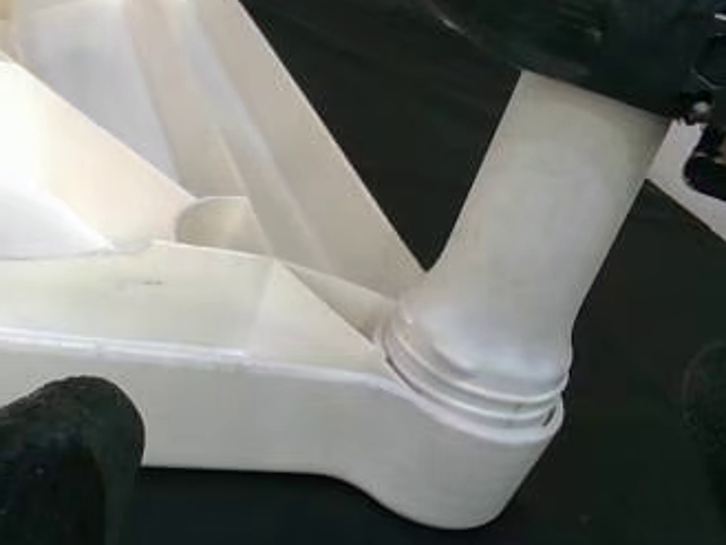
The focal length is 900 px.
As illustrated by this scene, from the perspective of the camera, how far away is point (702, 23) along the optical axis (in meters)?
0.154

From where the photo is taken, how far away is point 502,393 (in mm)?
194

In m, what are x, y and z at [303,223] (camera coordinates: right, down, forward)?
(-0.018, -0.014, 0.274)

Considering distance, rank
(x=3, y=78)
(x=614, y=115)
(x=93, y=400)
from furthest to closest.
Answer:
(x=3, y=78) > (x=614, y=115) > (x=93, y=400)

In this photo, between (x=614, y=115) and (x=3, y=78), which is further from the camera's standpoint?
(x=3, y=78)

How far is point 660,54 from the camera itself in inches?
6.11

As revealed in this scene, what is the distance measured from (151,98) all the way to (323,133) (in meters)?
0.117

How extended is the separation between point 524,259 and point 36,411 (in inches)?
4.70

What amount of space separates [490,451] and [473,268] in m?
0.042

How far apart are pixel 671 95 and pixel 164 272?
0.325 ft

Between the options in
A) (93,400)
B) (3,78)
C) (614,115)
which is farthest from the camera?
(3,78)

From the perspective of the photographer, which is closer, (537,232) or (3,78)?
(537,232)

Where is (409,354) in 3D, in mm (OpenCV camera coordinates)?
(10, 18, 196)

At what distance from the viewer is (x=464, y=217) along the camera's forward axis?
0.197 meters

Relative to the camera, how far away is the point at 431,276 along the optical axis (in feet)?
0.659

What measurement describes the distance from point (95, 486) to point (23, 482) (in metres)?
0.010

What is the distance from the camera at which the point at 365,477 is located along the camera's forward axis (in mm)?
210

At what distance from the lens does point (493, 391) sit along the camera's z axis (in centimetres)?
19.4

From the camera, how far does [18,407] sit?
0.087m

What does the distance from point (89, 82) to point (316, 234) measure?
0.494 feet

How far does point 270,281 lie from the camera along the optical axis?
7.19 inches

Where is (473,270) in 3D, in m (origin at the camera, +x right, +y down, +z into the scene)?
(0.023, 0.000, 0.191)

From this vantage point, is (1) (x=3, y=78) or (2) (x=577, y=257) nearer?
(2) (x=577, y=257)
